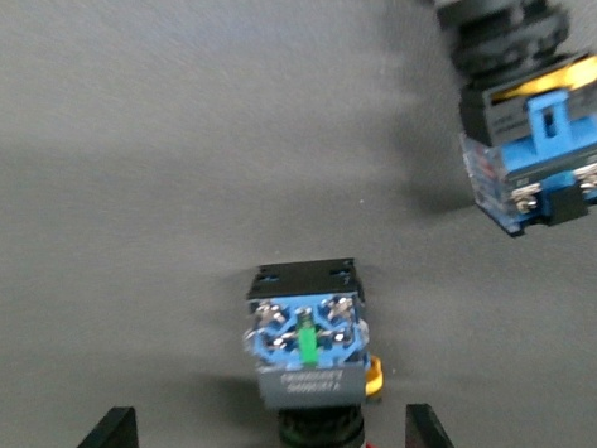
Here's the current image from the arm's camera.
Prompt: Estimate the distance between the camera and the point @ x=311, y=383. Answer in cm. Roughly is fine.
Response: 15

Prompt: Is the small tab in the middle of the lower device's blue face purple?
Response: No, it's green.

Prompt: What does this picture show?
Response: Two switch-like electrical parts with blue, black and yellow pieces lie on a plain grey surface, with the dark tips of a gripper at the bottom edge.

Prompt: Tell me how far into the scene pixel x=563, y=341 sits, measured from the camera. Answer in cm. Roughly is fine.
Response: 17

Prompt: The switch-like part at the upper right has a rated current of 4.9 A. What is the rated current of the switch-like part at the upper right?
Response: Its rated current is 4.9 A.

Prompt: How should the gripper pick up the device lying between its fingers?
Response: Grip the sides of its body gently.

